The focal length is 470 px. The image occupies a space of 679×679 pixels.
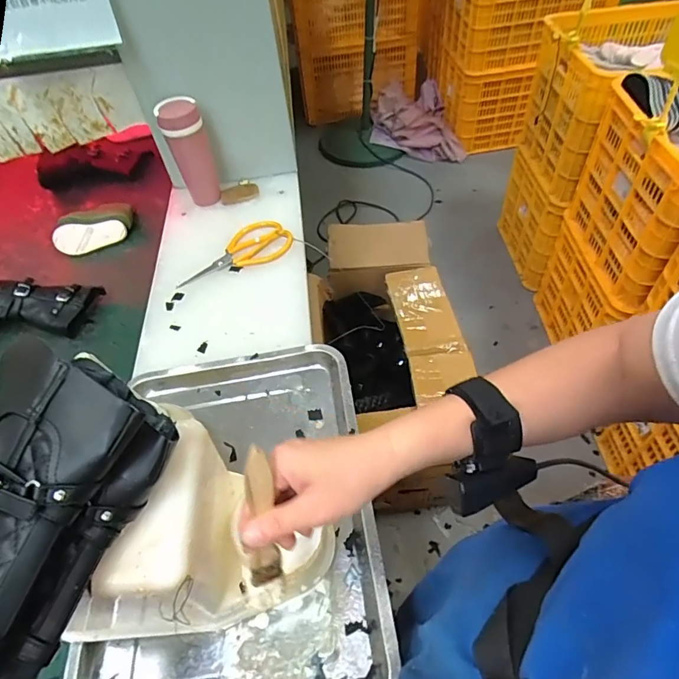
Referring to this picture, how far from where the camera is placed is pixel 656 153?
38.73 inches

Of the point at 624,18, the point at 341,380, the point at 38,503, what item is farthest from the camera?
the point at 624,18

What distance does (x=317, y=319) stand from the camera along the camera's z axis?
50.93 inches

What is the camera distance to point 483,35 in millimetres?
2073

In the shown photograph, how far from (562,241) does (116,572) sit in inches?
58.84

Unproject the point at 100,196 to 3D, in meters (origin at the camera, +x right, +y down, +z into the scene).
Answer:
(-0.509, -0.305, 0.999)

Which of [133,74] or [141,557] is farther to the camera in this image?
[133,74]

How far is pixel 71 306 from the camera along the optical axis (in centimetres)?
75.1

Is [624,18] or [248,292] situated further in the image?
[624,18]

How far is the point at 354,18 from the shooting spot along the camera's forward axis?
2396 mm

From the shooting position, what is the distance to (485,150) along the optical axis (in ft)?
7.801

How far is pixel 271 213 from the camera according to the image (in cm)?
83.9

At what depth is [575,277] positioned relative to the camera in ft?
4.523

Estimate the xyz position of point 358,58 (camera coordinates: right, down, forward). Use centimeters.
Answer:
(10.0, -146.8, 244.8)

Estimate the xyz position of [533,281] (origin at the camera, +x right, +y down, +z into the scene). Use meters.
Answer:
(0.699, -0.210, 1.690)

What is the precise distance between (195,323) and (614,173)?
108.4 centimetres

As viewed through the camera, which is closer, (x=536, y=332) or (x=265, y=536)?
(x=265, y=536)

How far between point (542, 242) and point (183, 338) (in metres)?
1.314

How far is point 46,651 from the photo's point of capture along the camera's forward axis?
0.913 ft

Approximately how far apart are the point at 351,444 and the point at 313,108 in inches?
102.79

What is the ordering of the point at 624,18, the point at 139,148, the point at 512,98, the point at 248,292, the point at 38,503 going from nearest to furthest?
the point at 38,503
the point at 248,292
the point at 139,148
the point at 624,18
the point at 512,98

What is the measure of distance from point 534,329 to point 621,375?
4.591ft

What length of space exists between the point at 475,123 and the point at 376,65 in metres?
0.580
